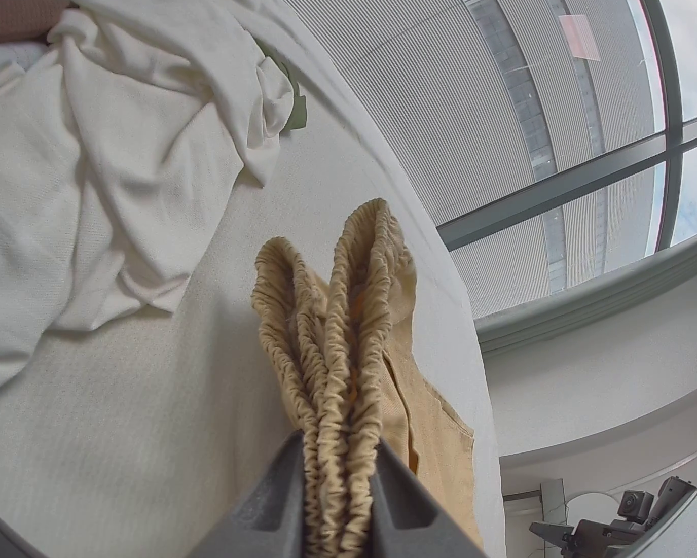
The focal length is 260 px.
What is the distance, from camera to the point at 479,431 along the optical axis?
1.817ft

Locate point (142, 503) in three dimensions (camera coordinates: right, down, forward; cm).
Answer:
(-7.3, 8.1, 5.7)

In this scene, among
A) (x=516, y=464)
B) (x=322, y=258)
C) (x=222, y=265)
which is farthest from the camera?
(x=516, y=464)

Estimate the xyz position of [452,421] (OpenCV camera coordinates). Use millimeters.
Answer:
(149, 198, 326)

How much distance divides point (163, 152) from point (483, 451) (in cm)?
79.3

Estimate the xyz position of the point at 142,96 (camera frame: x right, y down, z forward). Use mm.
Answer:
(-81, -76, 75)

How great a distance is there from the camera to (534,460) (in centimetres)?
149.4

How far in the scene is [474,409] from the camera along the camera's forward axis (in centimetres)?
57.2

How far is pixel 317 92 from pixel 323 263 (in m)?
0.322

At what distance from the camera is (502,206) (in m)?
1.258

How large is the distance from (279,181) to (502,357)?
2.105 metres

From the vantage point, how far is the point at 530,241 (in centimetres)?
132.7

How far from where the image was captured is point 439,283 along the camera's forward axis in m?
0.654

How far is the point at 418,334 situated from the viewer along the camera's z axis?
36.6 cm

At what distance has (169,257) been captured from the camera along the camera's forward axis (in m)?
0.091

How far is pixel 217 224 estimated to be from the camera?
124mm

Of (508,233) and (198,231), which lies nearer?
(198,231)

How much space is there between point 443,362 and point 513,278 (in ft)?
4.619

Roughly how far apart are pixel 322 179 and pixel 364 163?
0.207 metres

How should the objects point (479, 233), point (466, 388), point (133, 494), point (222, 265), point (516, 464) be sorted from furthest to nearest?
1. point (516, 464)
2. point (479, 233)
3. point (466, 388)
4. point (222, 265)
5. point (133, 494)

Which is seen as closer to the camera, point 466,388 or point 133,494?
point 133,494

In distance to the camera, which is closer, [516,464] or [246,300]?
[246,300]

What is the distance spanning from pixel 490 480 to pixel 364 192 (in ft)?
2.590
